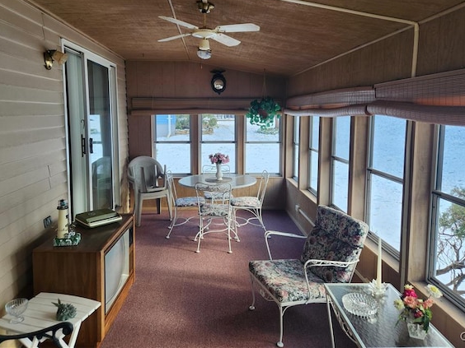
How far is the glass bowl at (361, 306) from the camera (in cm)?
208.8
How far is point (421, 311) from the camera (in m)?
1.765
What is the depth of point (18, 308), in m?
1.991
